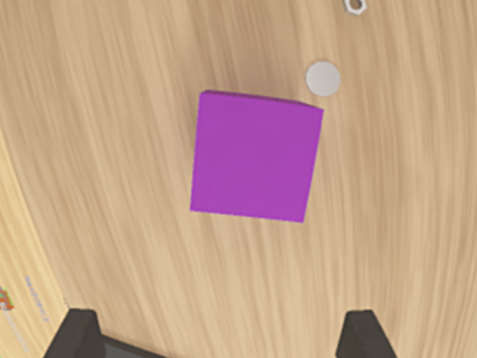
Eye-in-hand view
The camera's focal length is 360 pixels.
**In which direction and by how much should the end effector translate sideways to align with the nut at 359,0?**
Right: 8.4 cm

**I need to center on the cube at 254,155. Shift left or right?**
Right

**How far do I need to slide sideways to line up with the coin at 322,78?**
Right: 6.2 cm

